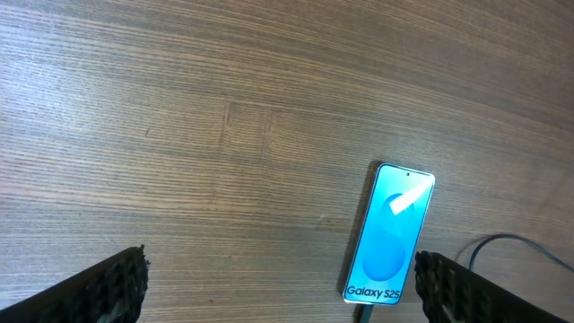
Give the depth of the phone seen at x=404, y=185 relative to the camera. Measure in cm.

I'd estimate 29 cm.

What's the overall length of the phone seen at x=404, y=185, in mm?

I'd put the phone seen at x=404, y=185 at 146 mm.

